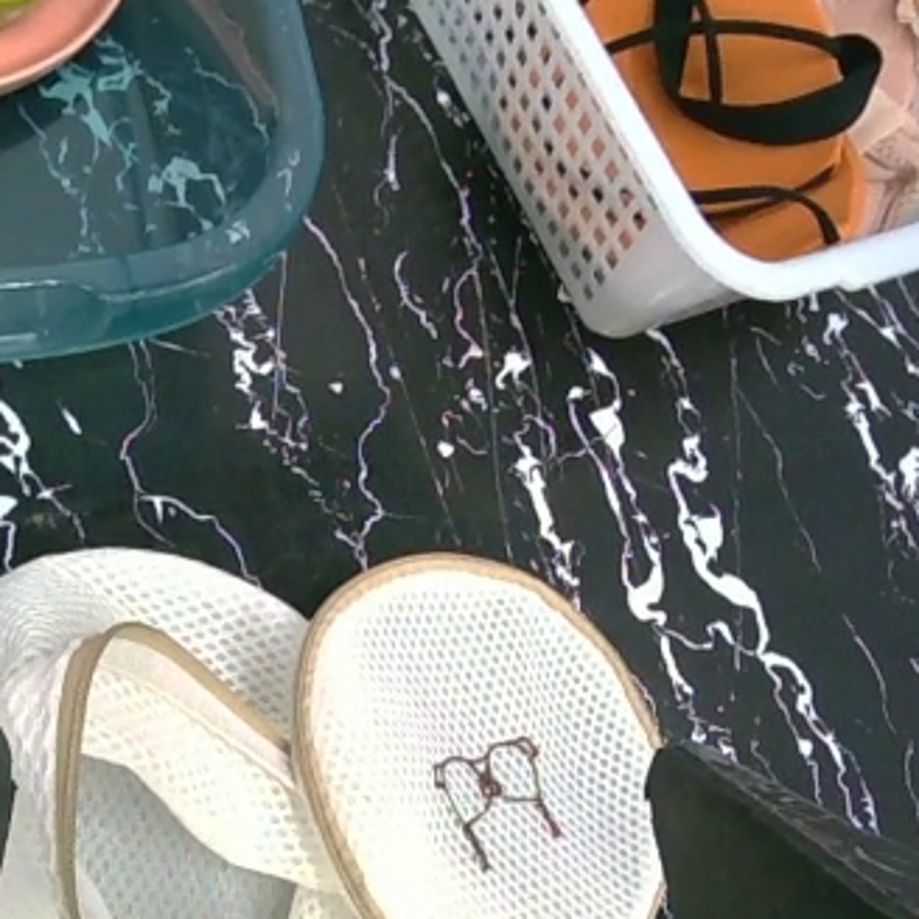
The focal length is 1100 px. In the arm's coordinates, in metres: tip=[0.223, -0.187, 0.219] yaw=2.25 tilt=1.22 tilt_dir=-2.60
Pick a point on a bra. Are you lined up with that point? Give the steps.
Bra: at (757, 54)
Spot straight below the gripper: (101, 891)
Error right in the image ≈ 0.211 m
Error up in the image ≈ 0.319 m
Image right, in the arm's axes = (cos(yaw), sin(yaw)) = (cos(2.25), sin(2.25)) = (-0.628, 0.778)
Image up, in the arm's axes = (-sin(yaw), cos(yaw)) = (-0.778, -0.628)
Move = error right × image right + error up × image up = 0.211 × (-0.628, 0.778) + 0.319 × (-0.778, -0.628) = (-0.381, -0.036) m
New position = tip + move = (0.223, -0.187) + (-0.381, -0.036) = (-0.158, -0.223) m
Length of the move = √((-0.381)² + (-0.036)²) = 0.383 m
Lined up (within 0.02 m)? 0.383 ≥ 0.02, so no
